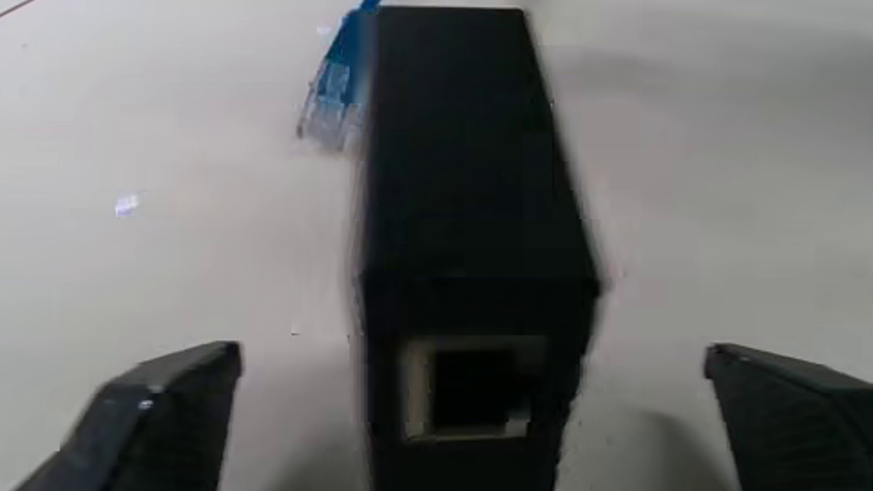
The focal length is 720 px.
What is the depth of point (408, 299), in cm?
6.0
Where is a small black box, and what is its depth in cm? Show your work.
Pixel: (462, 234)
Edge pixels: (359, 301), (598, 301)
Size in the image = 598 - 359 = 239 px
Physical size ≈ 2.0 cm
Distance from the camera = focal length · physical size / size in the image = 720 · 2.0 / 239 = 6.0 cm
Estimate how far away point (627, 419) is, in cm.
10.0
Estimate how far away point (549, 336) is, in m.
0.06
